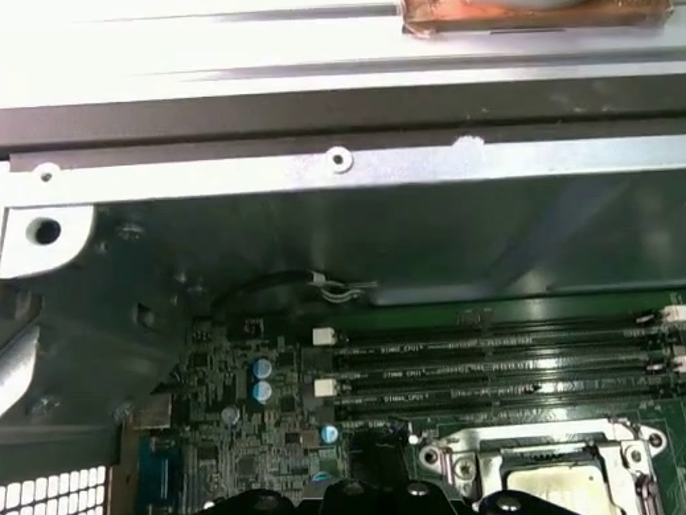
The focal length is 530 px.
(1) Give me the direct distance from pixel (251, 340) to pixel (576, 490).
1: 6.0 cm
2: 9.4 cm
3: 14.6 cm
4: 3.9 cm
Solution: 3
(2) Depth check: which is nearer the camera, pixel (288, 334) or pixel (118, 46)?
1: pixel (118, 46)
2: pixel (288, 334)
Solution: 2
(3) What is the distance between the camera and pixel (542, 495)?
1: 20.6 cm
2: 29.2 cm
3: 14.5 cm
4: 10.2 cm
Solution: 1
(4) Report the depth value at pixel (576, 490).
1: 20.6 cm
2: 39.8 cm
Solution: 1
